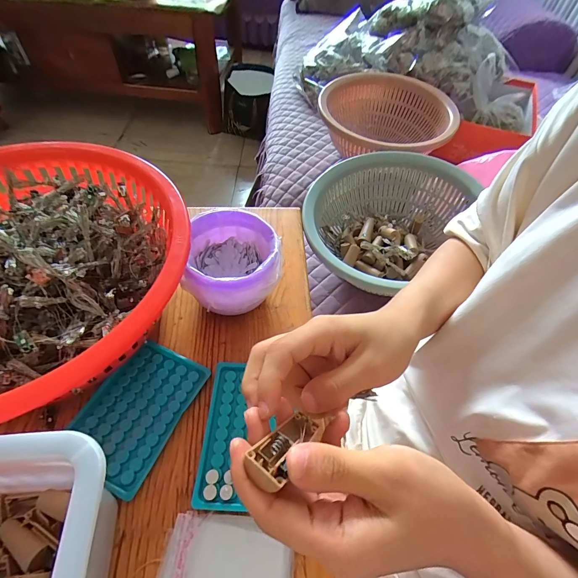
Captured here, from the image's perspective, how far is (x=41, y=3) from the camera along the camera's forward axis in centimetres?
113.3

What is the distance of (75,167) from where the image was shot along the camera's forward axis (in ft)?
1.307

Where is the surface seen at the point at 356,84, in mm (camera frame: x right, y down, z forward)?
(151, -456, 724)

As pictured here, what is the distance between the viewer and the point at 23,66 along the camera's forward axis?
1.465 m

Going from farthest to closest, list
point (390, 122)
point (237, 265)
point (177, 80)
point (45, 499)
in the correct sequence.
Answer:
point (177, 80) > point (390, 122) > point (237, 265) > point (45, 499)

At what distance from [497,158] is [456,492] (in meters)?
0.598

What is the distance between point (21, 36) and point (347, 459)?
1964mm

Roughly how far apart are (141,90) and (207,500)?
1.670 metres

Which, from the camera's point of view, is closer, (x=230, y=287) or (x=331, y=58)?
(x=230, y=287)

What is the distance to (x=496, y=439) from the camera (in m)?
0.229

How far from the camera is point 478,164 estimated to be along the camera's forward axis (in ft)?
1.924

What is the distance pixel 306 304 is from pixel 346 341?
0.708 ft

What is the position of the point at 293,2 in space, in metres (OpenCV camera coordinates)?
(0.020, -1.190, 1.346)

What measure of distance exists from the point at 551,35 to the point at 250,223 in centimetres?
134.8

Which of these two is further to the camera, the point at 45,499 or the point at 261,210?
the point at 261,210

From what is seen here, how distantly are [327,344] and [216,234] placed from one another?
25.3cm

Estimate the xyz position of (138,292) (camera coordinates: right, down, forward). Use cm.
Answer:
(-16.6, 0.3, 35.9)

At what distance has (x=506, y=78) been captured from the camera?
758 millimetres

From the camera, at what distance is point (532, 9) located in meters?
1.269

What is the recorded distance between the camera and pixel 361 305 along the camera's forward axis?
21.50 inches

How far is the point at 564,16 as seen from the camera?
45.97 inches

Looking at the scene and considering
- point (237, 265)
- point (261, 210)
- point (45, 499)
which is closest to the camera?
point (45, 499)

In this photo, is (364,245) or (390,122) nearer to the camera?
(364,245)
